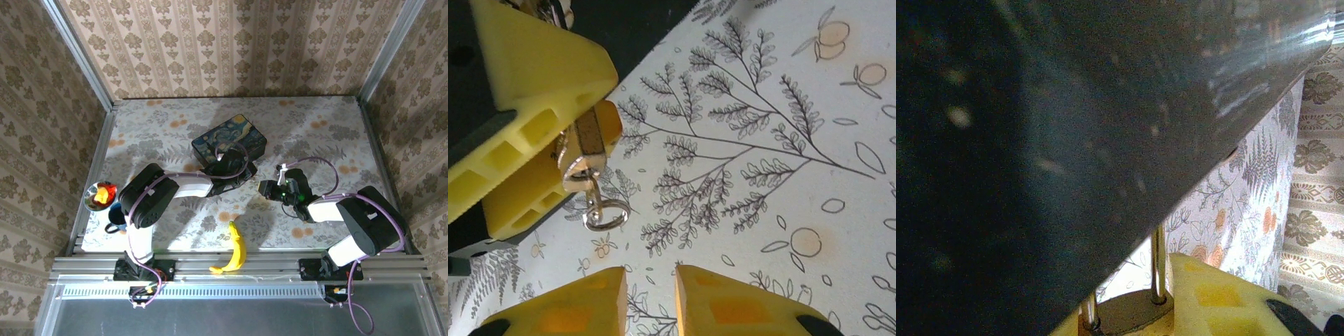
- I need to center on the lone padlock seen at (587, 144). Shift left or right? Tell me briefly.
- I'm going with left.
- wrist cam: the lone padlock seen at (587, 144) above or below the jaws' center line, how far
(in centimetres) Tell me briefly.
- Shift 3.5 centimetres up to line up.
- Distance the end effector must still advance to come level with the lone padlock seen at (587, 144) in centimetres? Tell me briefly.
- Around 1.8 centimetres to go.
